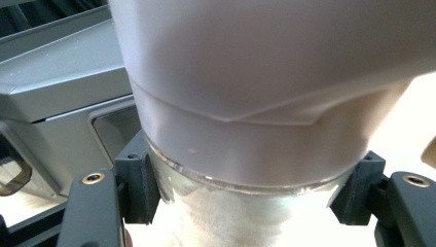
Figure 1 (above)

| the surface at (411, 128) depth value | 0.296 m |
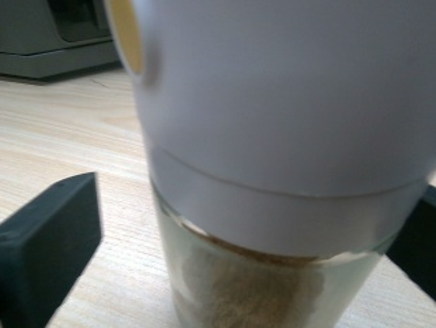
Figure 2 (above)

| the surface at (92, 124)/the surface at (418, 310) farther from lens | the surface at (92, 124) |
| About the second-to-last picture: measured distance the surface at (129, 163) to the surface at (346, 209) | 0.076 m |
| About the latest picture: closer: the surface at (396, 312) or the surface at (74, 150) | the surface at (396, 312) |
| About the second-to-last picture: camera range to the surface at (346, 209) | 0.078 m |
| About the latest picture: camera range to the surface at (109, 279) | 0.138 m |
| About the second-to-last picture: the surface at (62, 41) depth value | 0.281 m |
